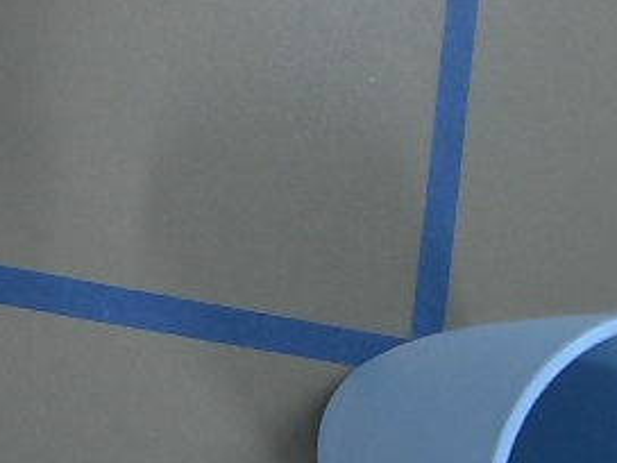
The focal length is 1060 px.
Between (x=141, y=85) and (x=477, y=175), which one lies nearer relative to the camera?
(x=141, y=85)

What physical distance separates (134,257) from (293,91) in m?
0.065

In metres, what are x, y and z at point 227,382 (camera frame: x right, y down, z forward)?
(-0.022, 0.041, 0.286)

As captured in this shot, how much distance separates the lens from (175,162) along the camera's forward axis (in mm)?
285

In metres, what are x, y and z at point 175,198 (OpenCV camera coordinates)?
(-0.036, -0.009, 0.284)

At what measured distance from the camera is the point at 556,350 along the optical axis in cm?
20.1

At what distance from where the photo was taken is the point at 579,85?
0.331 metres

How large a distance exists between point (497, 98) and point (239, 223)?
8.8cm

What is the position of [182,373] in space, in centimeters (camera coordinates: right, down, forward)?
(-3.4, 3.8, 28.2)

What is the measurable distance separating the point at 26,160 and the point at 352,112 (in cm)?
9.4

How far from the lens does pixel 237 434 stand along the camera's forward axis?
0.286m

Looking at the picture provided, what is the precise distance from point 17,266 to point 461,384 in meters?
0.118

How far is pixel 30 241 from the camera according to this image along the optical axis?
0.883ft

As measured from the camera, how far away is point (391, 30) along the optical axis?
1.017 feet

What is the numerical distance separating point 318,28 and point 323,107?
0.023m

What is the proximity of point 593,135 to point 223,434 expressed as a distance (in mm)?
143

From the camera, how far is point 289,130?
0.974 feet

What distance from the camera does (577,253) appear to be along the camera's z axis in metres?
0.327

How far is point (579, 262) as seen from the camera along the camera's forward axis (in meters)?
0.327
